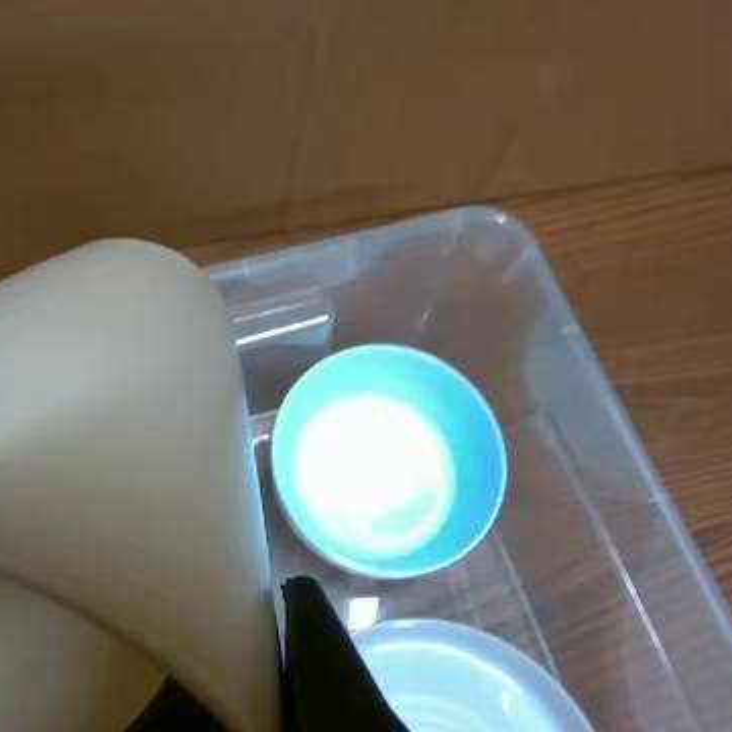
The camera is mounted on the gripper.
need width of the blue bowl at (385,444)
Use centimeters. 12.1 cm
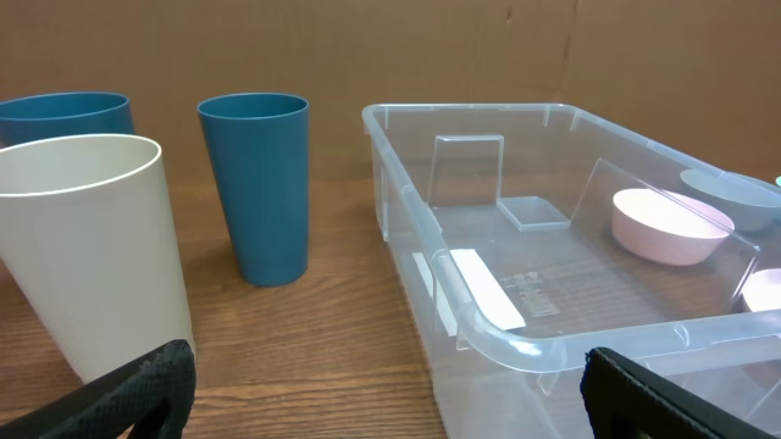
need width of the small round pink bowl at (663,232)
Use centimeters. 6.8 cm
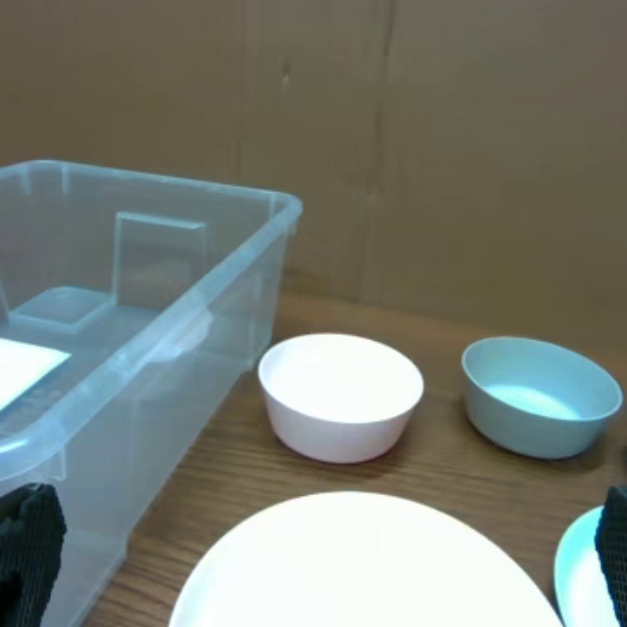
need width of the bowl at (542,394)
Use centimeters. 11.3 cm
